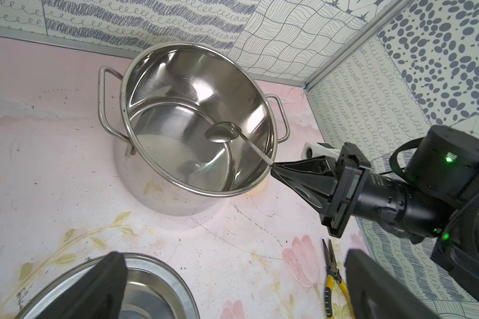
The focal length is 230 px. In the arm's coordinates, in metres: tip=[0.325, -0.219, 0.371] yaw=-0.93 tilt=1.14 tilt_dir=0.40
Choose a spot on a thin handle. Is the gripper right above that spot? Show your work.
Thin handle: pixel (104, 69)
Spot straight below the gripper: (128, 295)
Error right in the picture: about -0.108 m
Error up in the picture: about 0.225 m
Picture right, in the arm's axes = (cos(yaw), sin(yaw)) = (cos(-0.93), sin(-0.93)) = (0.598, -0.802)
Picture up, in the arm's axes = (-sin(yaw), cos(yaw)) = (0.802, 0.598)
Move = error right * picture right + error up * picture up = -0.108 * (0.598, -0.802) + 0.225 * (0.802, 0.598) = (0.116, 0.221) m
New position = tip + move = (0.325, -0.219) + (0.116, 0.221) = (0.441, 0.002) m
Distance to move = sqrt(0.116^2 + 0.221^2) = 0.250 m
Lined up (within 0.02 m)? 0.250 >= 0.02, so no
